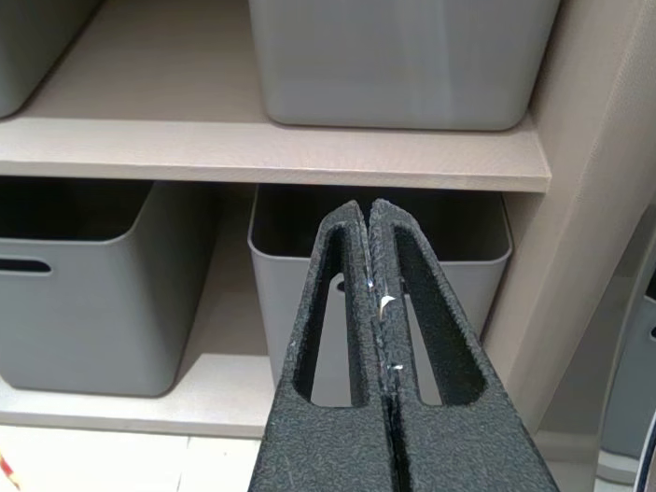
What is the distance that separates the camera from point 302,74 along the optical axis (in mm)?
479

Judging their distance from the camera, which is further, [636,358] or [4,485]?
[4,485]

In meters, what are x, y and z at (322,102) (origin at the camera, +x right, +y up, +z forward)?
(-0.006, 0.119, 0.498)

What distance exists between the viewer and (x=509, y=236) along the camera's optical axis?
562 mm

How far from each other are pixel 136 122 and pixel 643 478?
0.46 m

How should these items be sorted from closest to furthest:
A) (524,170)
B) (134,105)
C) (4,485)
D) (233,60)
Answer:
1. (524,170)
2. (134,105)
3. (233,60)
4. (4,485)

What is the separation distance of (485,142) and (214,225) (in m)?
0.52

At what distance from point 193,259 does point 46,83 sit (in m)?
0.30

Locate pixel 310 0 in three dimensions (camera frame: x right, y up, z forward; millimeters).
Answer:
(-14, 177, 433)

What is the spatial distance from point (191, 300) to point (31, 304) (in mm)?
215

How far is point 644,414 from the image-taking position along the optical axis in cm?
31.6

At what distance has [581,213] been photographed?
17.08 inches

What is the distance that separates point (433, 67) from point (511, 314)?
0.24 meters

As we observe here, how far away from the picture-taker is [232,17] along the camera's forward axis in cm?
66.6

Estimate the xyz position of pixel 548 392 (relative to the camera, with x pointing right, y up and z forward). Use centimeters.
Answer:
(21.0, -14.0, 58.4)

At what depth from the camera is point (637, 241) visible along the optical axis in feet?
1.19

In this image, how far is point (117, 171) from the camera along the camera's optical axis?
1.623 ft

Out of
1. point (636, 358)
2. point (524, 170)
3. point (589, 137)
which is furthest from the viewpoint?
point (524, 170)

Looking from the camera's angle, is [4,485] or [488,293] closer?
[488,293]

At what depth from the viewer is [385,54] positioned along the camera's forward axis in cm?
46.0

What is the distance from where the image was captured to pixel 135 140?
511 millimetres

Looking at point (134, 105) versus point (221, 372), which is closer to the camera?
point (134, 105)

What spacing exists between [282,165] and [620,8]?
259mm
